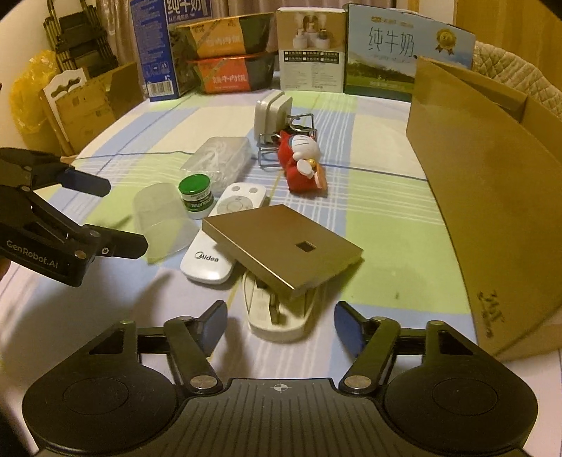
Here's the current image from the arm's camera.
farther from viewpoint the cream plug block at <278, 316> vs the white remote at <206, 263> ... The white remote
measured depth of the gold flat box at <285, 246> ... 6.7 in
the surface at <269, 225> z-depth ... 7.5 in
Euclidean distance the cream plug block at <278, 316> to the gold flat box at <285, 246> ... 1.8 in
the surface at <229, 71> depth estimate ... 17.5 in
